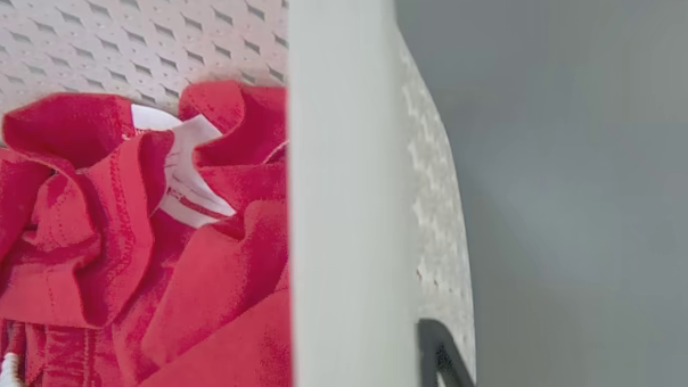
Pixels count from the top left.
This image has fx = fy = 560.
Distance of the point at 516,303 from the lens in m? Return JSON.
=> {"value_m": 0.186}
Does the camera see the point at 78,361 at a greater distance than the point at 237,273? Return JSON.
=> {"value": true}
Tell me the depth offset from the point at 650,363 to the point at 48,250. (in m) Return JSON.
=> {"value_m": 0.050}
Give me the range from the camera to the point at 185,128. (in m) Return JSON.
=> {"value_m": 0.195}
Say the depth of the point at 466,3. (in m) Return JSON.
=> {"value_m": 0.210}
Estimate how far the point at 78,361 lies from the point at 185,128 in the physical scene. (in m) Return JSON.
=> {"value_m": 0.095}
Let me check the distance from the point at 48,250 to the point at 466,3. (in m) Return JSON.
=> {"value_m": 0.181}
